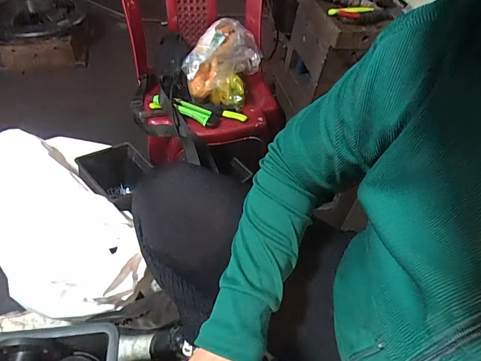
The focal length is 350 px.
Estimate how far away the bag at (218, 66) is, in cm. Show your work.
Edge pixels: (239, 21), (197, 100)
Physical size ~ 20.2 cm
Apparent size = sqrt((239 - 197)**2 + (100 - 21)**2) = 89 px
Distance = focal length * physical size / apparent size = 350 * 20.2 / 89 = 79.4 cm
